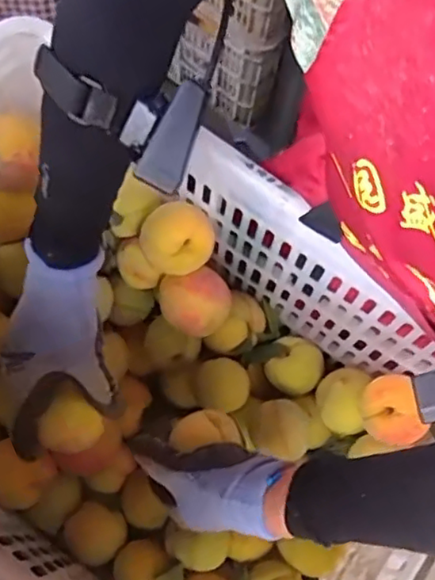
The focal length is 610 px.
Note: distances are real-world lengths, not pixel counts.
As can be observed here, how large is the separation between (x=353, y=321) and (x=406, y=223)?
255 mm

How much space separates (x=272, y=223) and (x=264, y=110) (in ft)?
3.548

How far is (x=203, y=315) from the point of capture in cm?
55.2

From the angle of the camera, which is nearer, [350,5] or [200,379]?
[350,5]

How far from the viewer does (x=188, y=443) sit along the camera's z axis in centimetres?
48.5

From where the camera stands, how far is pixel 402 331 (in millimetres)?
495

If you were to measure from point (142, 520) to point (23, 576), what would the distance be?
0.214m

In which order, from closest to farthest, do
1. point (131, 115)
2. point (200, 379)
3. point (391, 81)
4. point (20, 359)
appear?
point (391, 81), point (131, 115), point (20, 359), point (200, 379)

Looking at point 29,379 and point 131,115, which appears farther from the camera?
point 29,379

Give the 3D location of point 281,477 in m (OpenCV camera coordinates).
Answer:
(0.046, 0.136, 0.424)

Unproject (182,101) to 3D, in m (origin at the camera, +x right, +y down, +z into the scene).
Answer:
(-0.023, -0.115, 0.397)

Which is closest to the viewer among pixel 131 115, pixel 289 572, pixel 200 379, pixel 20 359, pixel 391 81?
pixel 391 81

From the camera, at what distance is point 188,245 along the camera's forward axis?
53.2 centimetres

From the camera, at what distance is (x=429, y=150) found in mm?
249

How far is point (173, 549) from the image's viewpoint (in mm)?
546

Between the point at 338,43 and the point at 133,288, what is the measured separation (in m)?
0.366

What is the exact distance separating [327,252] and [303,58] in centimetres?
18.1

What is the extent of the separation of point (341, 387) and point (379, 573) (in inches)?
6.72

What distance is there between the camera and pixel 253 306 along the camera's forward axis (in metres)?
0.620

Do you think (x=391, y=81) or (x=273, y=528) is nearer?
(x=391, y=81)

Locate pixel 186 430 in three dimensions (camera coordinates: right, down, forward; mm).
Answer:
(-26, 119, 493)

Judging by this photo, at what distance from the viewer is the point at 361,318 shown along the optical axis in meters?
0.519

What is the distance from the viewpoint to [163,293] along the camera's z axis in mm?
556
